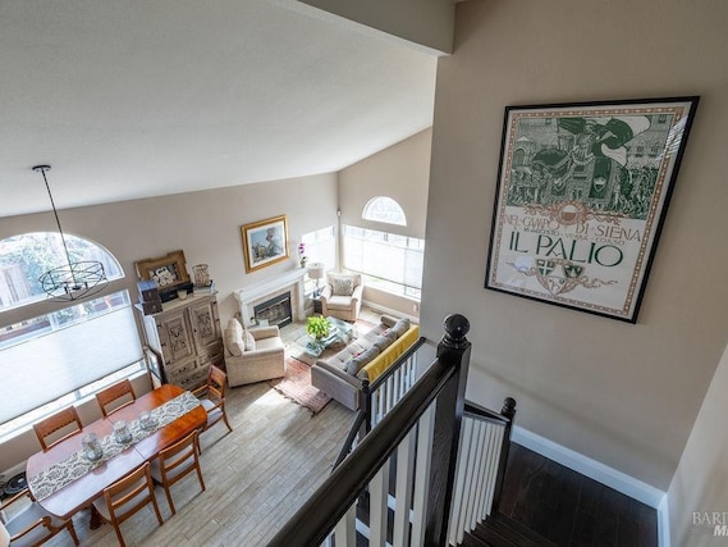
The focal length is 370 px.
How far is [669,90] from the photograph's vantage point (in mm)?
2232

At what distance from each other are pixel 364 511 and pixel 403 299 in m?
5.67

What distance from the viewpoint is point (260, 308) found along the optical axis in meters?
7.44

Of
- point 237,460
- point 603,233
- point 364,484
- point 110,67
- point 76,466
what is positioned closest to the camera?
point 364,484

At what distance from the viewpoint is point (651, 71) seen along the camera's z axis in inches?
88.7

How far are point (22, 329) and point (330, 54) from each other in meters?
4.98

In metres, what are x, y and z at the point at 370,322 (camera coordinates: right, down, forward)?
(0.13, 1.11, 8.42)

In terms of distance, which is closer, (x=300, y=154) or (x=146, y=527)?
(x=146, y=527)

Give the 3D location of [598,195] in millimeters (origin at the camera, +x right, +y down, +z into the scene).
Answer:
(1586, -532, 2573)

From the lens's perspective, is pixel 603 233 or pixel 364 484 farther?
pixel 603 233

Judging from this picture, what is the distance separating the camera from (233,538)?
13.0 feet

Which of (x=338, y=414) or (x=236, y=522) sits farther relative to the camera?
(x=338, y=414)

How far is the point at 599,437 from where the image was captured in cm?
307

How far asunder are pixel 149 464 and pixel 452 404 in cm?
415

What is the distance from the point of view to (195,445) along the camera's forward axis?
166 inches

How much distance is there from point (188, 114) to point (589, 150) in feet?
9.90

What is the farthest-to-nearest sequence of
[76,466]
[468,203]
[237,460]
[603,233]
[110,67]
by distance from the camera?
[237,460] → [76,466] → [468,203] → [603,233] → [110,67]

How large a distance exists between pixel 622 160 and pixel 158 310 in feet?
18.5

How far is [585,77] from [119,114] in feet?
10.6

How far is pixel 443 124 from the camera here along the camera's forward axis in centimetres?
305

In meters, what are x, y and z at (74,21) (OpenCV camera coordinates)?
(-1.38, -1.20, 1.68)

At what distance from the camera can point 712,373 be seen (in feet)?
8.32

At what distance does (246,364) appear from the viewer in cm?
615
